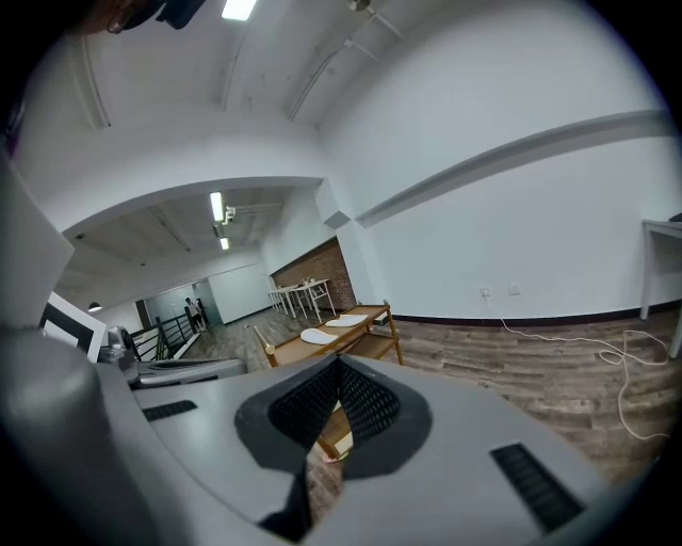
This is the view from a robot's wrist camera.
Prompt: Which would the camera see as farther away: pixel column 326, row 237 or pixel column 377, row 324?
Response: pixel column 326, row 237

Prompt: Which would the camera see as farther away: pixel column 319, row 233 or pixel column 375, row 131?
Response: pixel column 319, row 233

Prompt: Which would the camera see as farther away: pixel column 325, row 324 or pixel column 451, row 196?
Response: pixel column 451, row 196

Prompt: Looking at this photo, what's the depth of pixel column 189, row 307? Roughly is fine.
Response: approximately 4.8 m

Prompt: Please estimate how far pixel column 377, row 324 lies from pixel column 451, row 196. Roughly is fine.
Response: approximately 1.7 m

